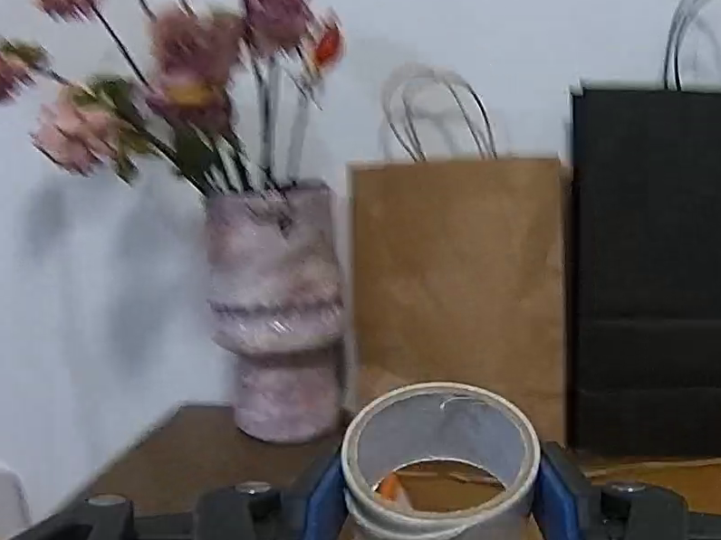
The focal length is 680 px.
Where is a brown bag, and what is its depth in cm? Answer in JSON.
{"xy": [454, 241], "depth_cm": 62.9}
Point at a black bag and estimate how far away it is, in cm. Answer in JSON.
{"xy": [710, 246], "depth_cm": 54.9}
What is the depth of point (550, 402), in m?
0.61
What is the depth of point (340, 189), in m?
0.69
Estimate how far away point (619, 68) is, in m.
0.63
